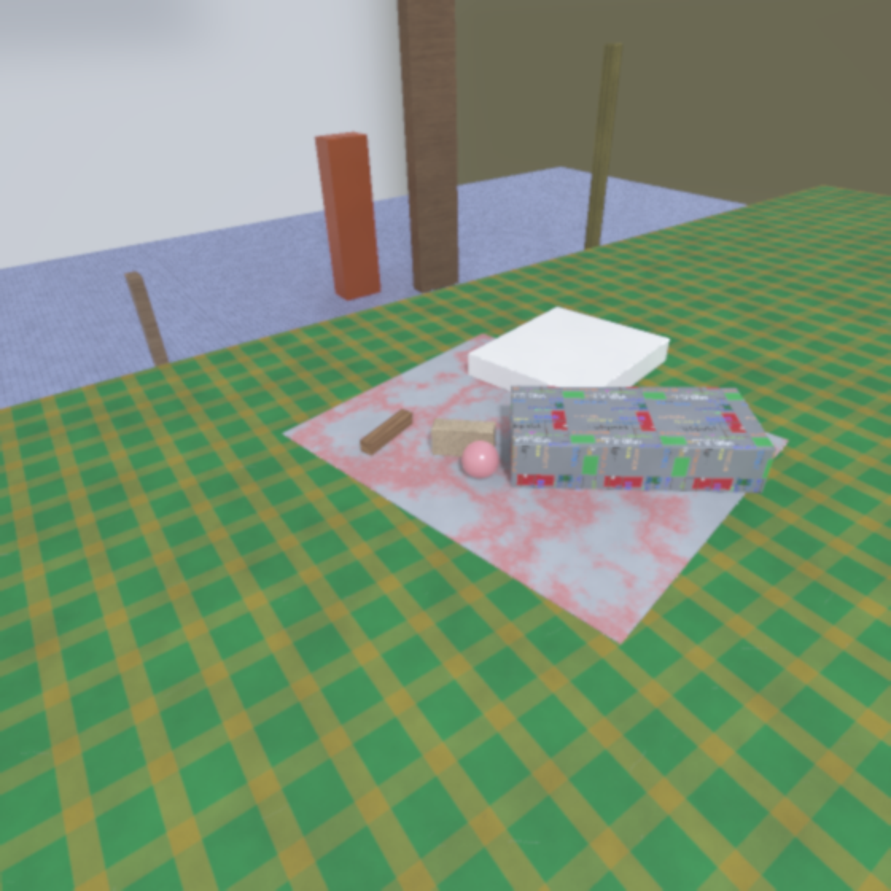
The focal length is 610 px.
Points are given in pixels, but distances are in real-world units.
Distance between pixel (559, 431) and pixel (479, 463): 7.3cm
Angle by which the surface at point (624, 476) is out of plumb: 0°
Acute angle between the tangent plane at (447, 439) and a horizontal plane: 90°
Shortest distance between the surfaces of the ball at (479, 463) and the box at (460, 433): 0.8cm
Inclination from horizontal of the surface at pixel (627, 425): 0°
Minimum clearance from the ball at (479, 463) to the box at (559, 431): 1.1cm
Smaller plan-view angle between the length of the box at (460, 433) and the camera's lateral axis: 9°
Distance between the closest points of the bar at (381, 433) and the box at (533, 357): 11.4cm
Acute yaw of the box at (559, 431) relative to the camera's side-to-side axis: 4°
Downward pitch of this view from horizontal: 35°
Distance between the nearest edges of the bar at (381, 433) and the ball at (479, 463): 8.5cm
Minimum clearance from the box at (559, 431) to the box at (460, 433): 1.4cm
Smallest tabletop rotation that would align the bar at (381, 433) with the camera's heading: 34°
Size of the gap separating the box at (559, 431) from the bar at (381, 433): 9.7cm
